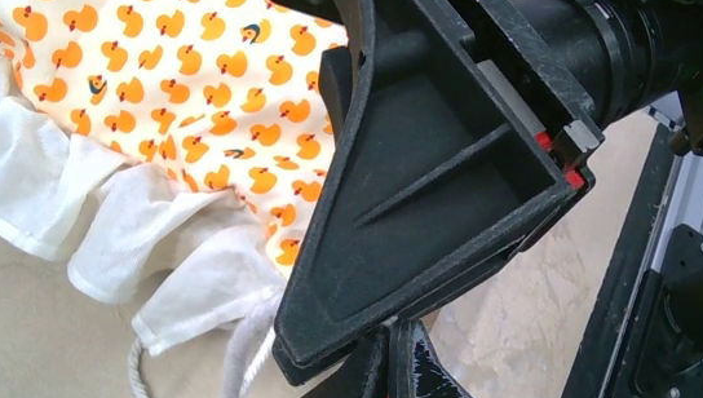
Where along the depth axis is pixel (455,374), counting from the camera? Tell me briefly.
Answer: Maybe 16.1 inches.
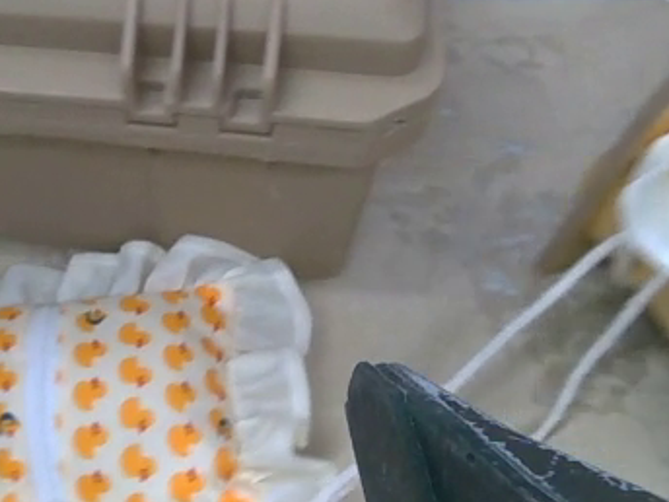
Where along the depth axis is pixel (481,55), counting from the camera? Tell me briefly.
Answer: Maybe 24.1 inches.
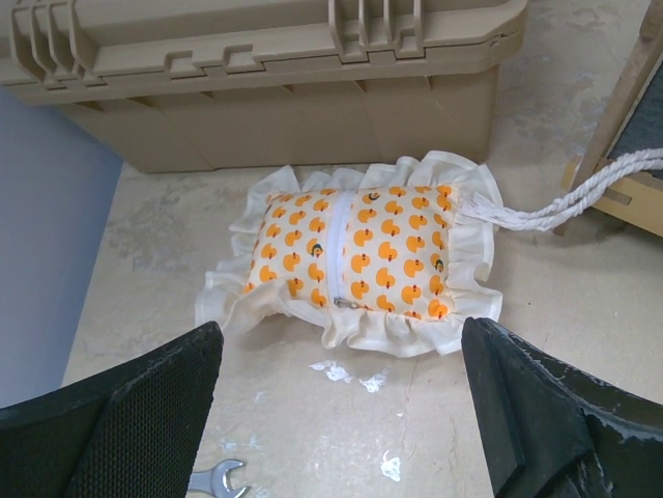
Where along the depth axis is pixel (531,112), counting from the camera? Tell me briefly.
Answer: Maybe 17.8 inches.
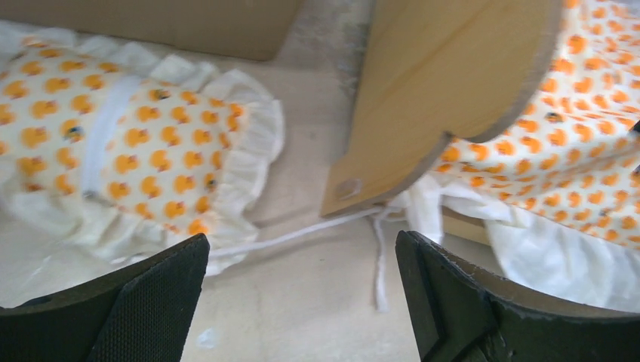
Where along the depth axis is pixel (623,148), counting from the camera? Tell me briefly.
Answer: Maybe 11.5 inches.
